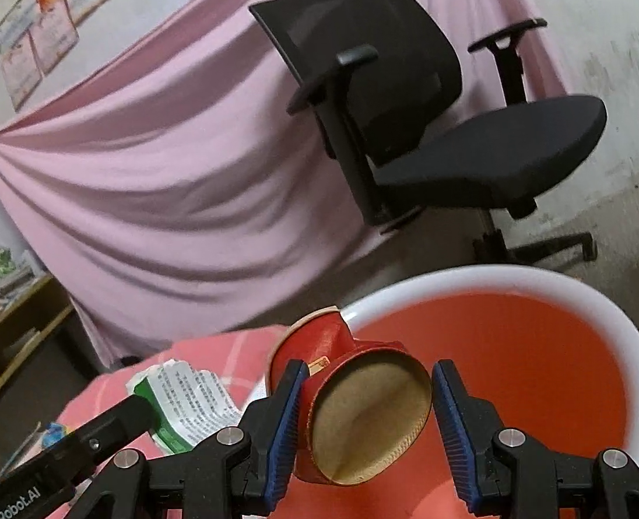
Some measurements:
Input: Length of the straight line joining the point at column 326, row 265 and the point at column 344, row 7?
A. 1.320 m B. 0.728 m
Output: B
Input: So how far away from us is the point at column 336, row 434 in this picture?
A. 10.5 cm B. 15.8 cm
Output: A
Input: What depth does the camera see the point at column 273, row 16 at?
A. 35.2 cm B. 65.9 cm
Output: B
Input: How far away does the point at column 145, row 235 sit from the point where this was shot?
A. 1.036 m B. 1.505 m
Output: A
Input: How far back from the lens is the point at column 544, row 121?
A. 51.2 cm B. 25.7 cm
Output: A
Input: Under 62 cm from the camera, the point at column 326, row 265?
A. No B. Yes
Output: A
